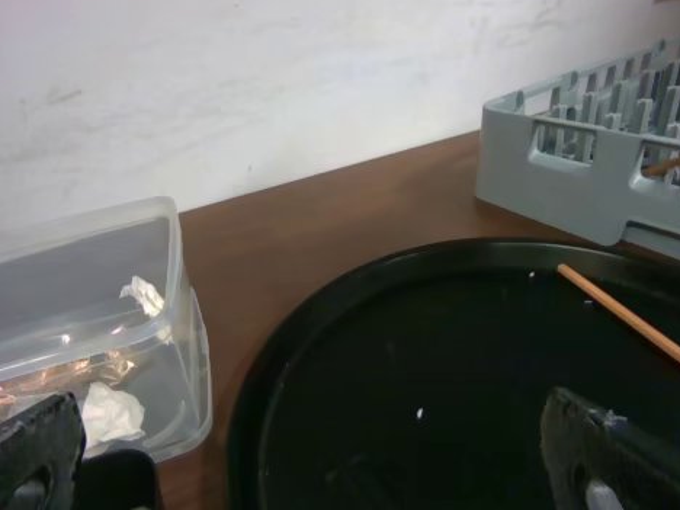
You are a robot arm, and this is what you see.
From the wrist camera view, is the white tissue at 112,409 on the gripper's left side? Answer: Yes
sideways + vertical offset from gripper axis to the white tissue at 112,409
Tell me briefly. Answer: Move 12.4cm to the left and 14.3cm down.
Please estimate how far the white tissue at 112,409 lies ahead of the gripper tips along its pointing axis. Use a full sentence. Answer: Ignoring sideways offset, the white tissue at 112,409 is ahead of the fingertips along the gripper's axis by 14.5cm.
